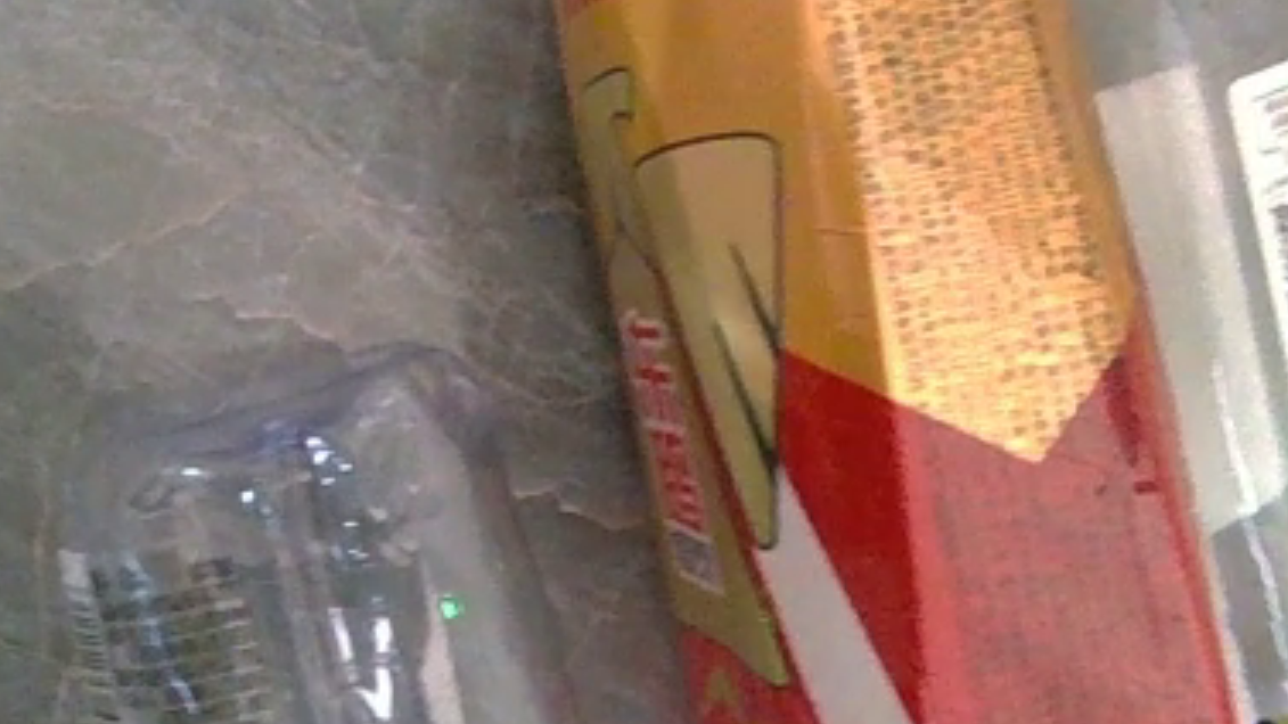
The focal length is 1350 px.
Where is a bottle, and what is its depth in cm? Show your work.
Location: (965, 698)
Opposite edges: (611, 292), (1102, 174)
Size in pixels = √((1102 - 611)² + (292 - 174)²) = 505 px
Actual size ≈ 6.4 cm
Depth = focal length × actual size / size in pixels = 1350 × 6.4 / 505 = 17.1 cm
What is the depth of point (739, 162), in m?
0.158
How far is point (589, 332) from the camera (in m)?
0.207
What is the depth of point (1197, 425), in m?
0.191
